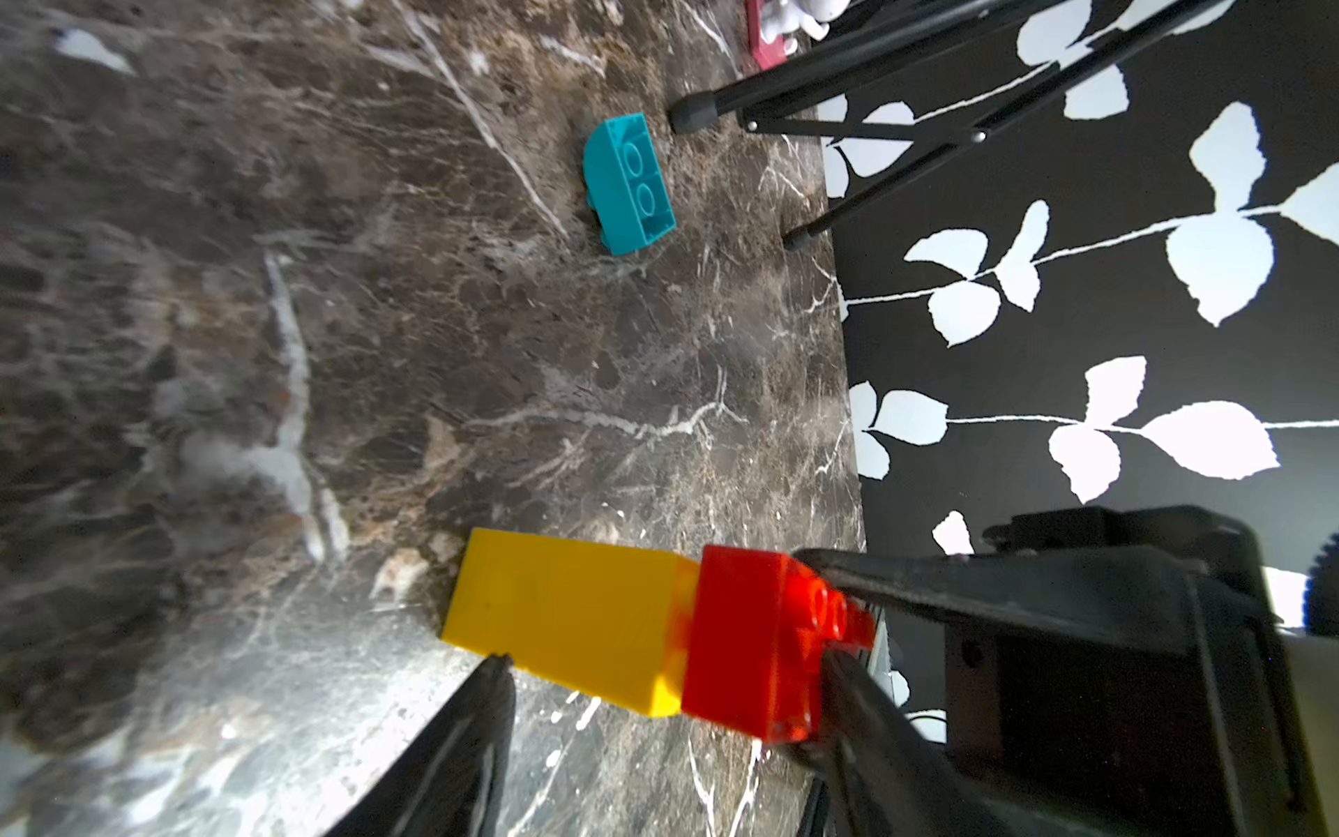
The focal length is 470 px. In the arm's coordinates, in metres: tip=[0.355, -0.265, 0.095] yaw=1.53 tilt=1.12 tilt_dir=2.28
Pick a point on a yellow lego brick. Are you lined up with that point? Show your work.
Yellow lego brick: pixel (574, 605)
Where the gripper would land if it went straight down: (610, 660)
Gap right in the picture: about 0.004 m
Gap up in the picture: about 0.008 m
Picture right, in the arm's axes = (cos(yaw), sin(yaw)) = (cos(1.53), sin(1.53)) = (0.041, 0.999)
Picture up, in the arm's axes = (-sin(yaw), cos(yaw)) = (-0.999, 0.041)
Move = gap right * picture right + gap up * picture up = 0.004 * (0.041, 0.999) + 0.008 * (-0.999, 0.041) = (-0.008, 0.004) m
Target = tip + move = (0.355, -0.265) + (-0.008, 0.004) = (0.347, -0.261) m
Length of the move = sqrt((-0.008)^2 + 0.004^2) = 0.009 m
Lined up (within 0.02 m)? 0.009 < 0.02, so yes
